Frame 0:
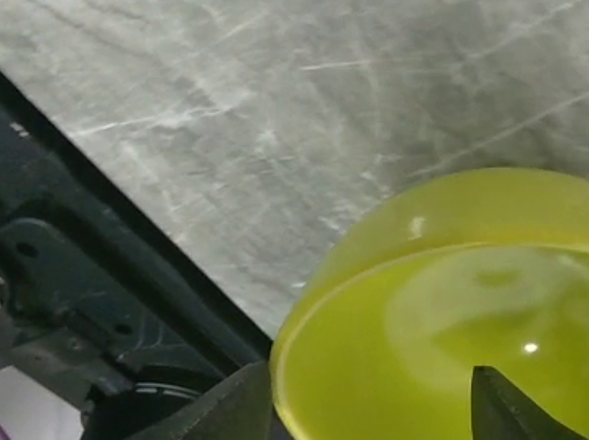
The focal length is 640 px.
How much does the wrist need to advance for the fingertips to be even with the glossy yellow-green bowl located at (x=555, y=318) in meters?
0.040
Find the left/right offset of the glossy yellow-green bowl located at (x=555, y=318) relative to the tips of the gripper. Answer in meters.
right 0.056
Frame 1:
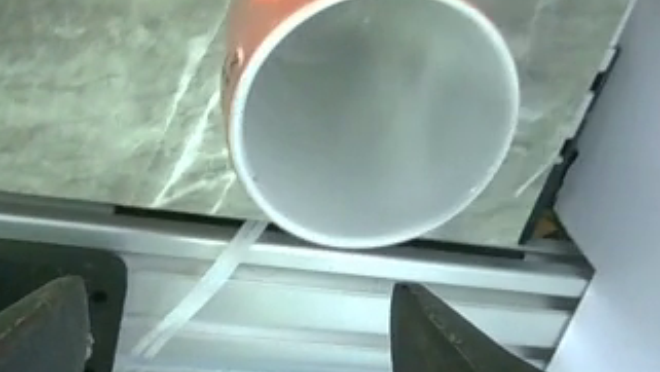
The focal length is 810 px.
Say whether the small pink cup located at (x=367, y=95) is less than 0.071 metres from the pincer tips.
no
